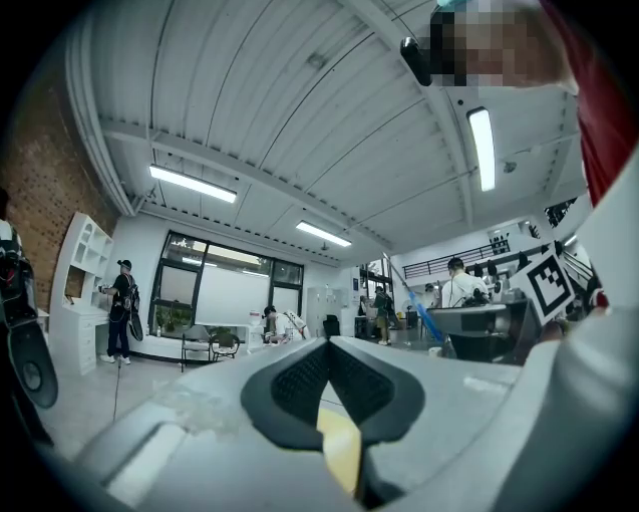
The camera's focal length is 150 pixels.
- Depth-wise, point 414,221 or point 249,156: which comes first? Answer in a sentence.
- The nearer one is point 249,156.
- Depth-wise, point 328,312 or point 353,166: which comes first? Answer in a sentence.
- The nearer one is point 353,166.
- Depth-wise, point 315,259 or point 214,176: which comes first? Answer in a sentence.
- The nearer one is point 214,176.
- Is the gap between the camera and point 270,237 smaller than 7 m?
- Yes.
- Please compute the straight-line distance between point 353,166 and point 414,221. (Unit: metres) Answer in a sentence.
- It comes to 1.77 m.
